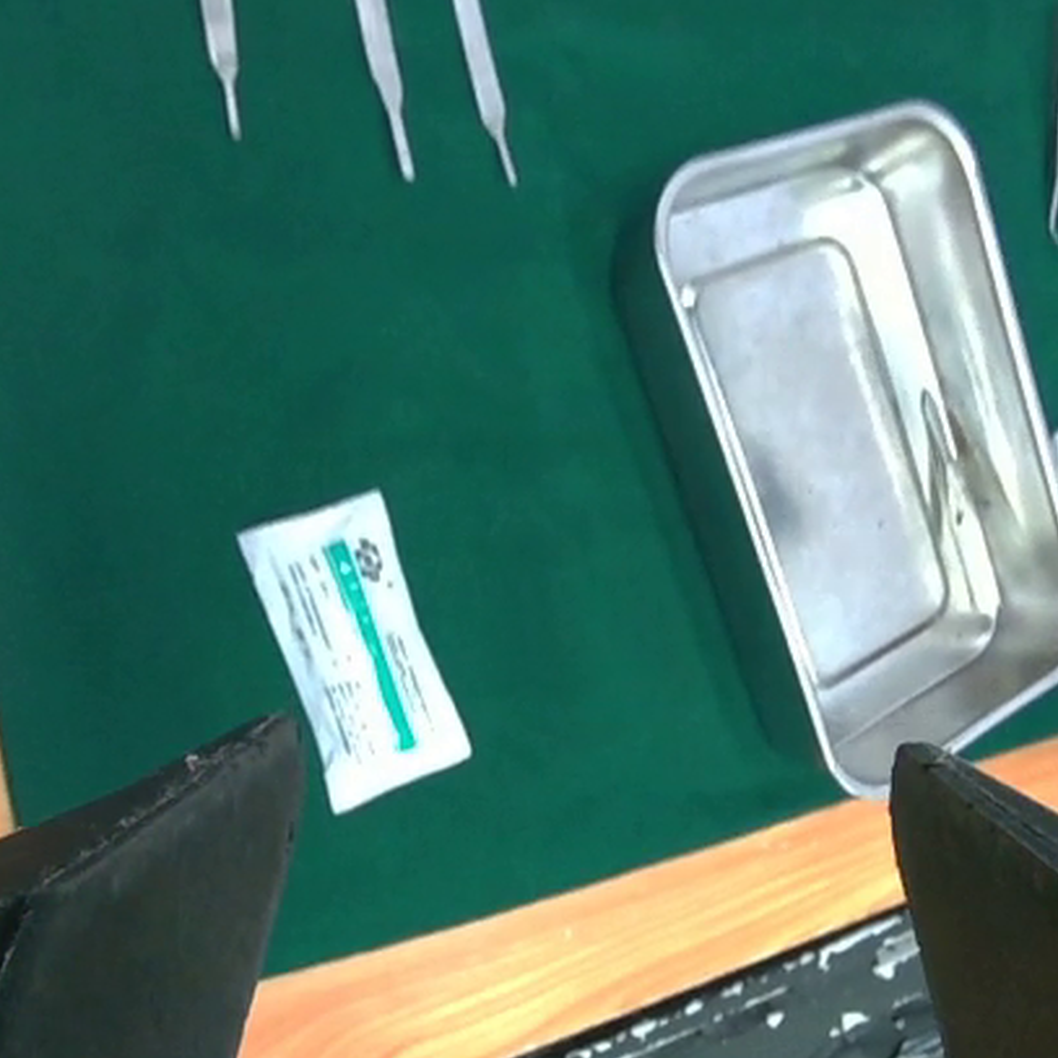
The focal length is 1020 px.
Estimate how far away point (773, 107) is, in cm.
40.2
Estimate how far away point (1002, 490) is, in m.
0.443
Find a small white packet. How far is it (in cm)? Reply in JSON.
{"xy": [328, 573], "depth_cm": 32.0}
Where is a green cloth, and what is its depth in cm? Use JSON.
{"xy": [196, 334], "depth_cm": 30.2}
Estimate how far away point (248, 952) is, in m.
0.129
